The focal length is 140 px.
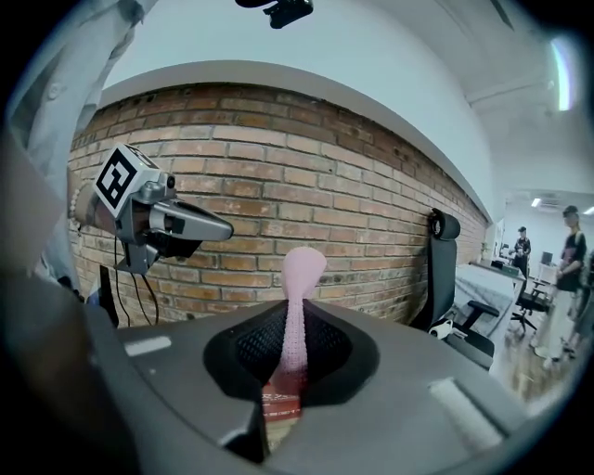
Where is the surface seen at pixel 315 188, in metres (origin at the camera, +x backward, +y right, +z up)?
(-0.467, 0.064, 0.154)

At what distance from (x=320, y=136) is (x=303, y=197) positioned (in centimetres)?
23.7

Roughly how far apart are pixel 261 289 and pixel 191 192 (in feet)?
1.304

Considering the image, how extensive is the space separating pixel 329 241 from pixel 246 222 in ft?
0.980

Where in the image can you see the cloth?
(303, 279)

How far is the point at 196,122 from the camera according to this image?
0.334 meters

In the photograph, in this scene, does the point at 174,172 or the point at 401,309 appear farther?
the point at 401,309

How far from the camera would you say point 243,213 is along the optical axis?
1.370ft

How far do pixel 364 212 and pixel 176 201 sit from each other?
1.891 ft

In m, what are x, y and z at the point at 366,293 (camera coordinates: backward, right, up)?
(-0.587, 0.326, -0.283)

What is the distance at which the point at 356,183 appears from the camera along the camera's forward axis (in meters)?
0.501

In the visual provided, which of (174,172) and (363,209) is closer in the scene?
(174,172)

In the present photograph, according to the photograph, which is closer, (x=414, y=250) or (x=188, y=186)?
(x=188, y=186)

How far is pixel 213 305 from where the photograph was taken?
0.430m

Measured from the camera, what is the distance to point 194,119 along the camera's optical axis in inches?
12.96

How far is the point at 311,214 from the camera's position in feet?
1.558

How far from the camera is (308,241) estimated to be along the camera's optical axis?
48.4cm

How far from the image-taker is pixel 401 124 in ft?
1.315
